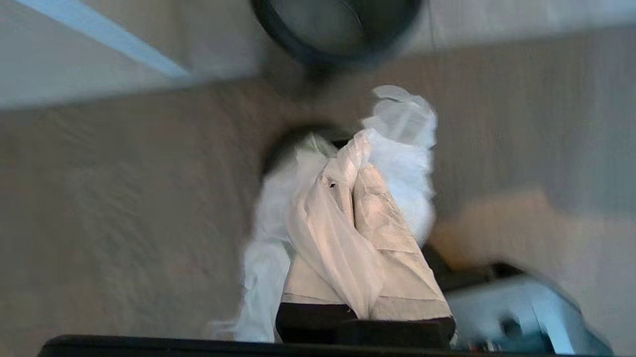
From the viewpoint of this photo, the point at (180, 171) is 0.668 meters away.
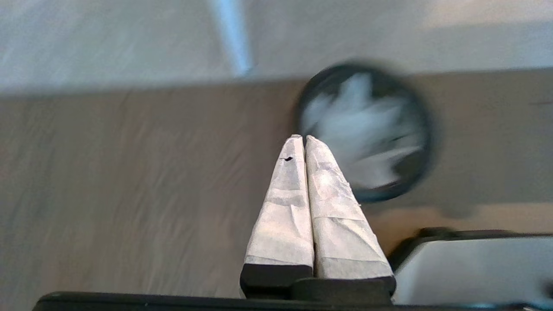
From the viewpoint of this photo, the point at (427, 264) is 0.431 meters away.
